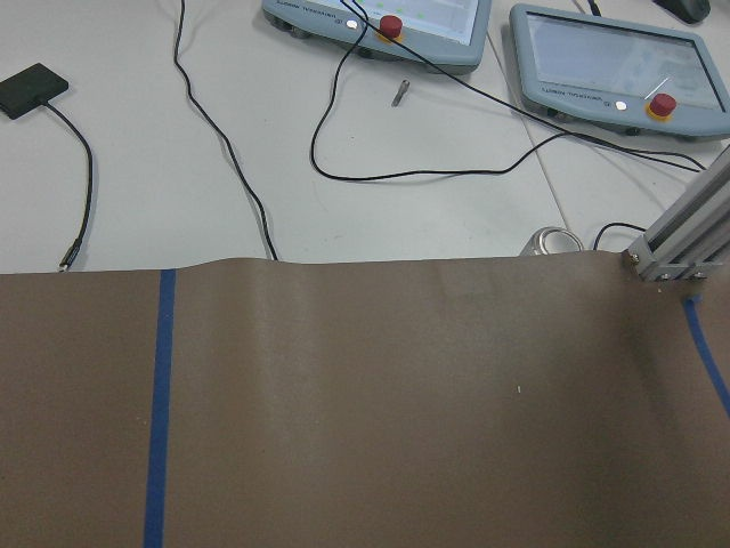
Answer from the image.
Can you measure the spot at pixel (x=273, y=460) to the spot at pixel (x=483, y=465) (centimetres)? 13.3cm
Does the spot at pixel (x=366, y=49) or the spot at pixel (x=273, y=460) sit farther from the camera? The spot at pixel (x=366, y=49)
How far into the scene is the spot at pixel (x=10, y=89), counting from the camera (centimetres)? 56.8cm
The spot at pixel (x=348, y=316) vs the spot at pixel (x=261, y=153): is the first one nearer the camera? Yes
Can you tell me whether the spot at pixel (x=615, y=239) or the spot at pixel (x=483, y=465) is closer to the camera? The spot at pixel (x=483, y=465)
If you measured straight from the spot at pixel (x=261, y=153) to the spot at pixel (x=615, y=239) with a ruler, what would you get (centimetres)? 41.2cm
